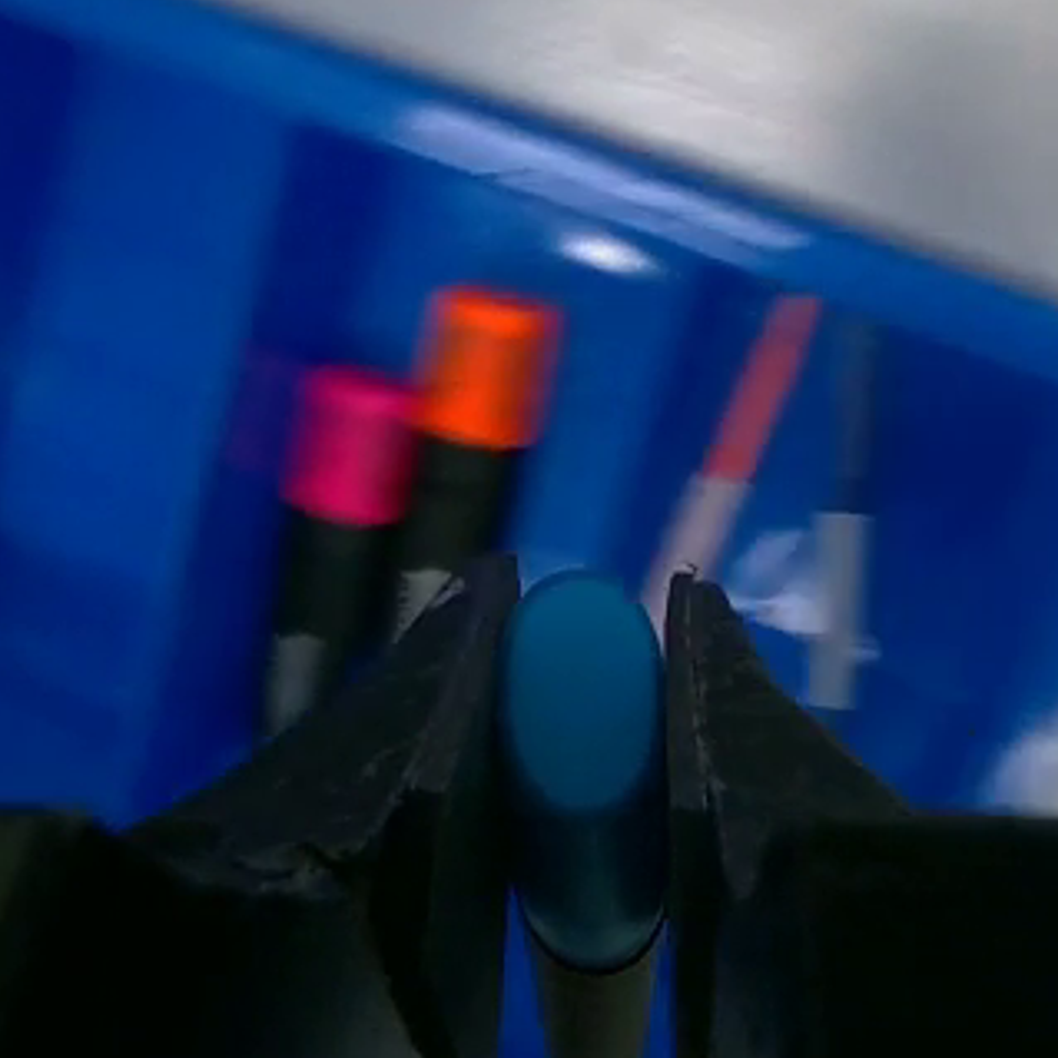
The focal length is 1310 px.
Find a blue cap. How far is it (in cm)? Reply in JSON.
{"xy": [578, 718], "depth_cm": 10.1}
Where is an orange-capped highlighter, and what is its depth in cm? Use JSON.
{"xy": [492, 343], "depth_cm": 29.5}
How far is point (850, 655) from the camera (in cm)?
30.8
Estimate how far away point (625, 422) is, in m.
0.310
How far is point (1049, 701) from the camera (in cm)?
22.8
